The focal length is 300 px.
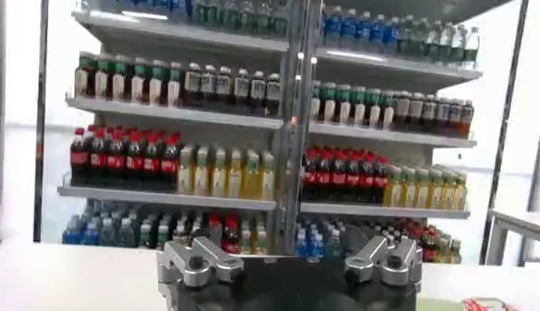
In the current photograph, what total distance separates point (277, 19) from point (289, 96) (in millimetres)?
367

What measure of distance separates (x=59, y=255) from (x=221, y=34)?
1.055 m

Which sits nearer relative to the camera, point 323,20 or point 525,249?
point 323,20

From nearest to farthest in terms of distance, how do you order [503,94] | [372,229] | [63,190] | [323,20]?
[63,190] < [323,20] < [372,229] < [503,94]

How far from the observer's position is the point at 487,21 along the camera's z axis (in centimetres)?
203.9

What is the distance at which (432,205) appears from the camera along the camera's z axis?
146.9 centimetres

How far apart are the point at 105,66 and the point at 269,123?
28.23 inches

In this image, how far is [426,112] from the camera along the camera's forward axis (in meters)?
1.464

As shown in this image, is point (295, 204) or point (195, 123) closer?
point (295, 204)

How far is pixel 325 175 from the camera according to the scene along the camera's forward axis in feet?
4.519

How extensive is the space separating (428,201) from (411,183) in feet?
0.463

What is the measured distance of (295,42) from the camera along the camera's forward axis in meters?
1.296

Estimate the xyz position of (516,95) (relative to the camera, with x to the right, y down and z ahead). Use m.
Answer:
(1.805, -0.442, 2.189)

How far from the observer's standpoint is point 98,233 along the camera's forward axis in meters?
1.221

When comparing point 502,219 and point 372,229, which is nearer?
point 502,219

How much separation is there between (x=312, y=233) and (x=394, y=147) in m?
0.743

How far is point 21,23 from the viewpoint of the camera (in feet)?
5.473

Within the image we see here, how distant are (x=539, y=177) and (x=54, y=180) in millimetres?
3268

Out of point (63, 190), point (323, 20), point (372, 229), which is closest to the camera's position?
point (63, 190)

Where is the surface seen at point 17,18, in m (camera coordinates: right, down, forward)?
(-1.412, -0.765, 1.664)

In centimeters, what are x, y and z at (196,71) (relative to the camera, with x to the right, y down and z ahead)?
(-31.9, -36.6, 130.4)

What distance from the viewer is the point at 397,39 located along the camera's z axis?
1.441 meters

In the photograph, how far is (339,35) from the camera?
1.415 meters
